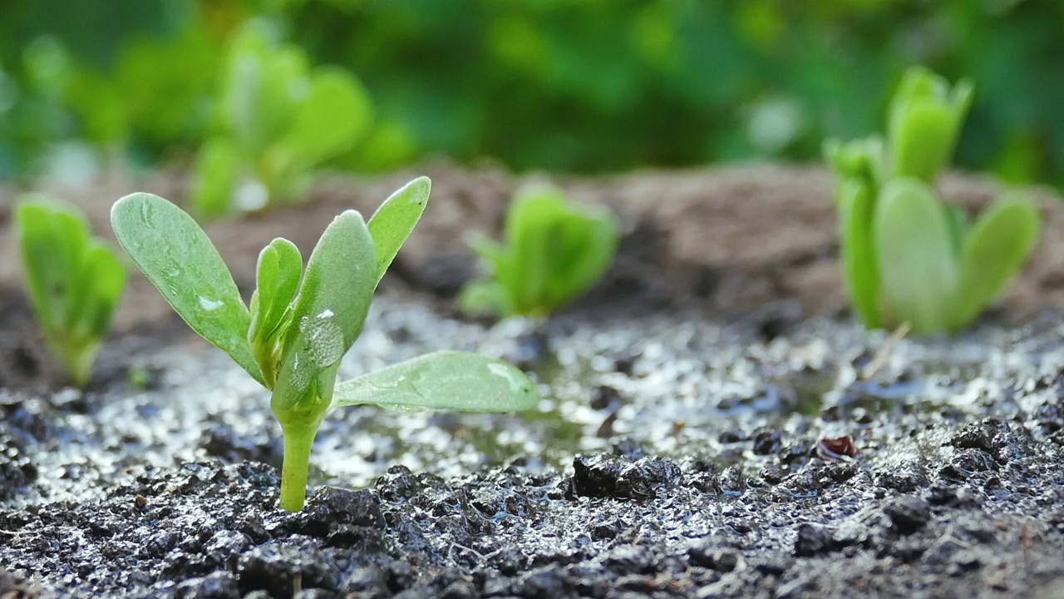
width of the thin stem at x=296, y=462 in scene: 4 millimeters
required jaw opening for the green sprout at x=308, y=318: 64 millimeters
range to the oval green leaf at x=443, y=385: 202 millimeters
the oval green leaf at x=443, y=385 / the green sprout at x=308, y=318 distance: 21 millimeters
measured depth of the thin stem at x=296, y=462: 205 millimeters
